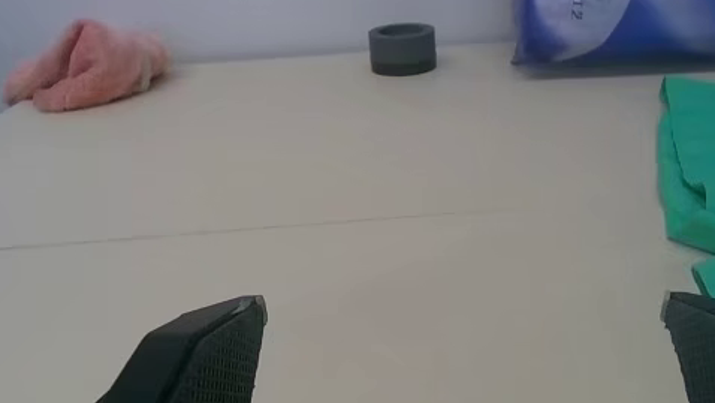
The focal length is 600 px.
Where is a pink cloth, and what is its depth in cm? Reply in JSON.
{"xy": [86, 62], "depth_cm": 54.2}
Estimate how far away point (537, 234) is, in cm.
29.0
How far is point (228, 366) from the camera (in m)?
0.085
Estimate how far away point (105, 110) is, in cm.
52.4
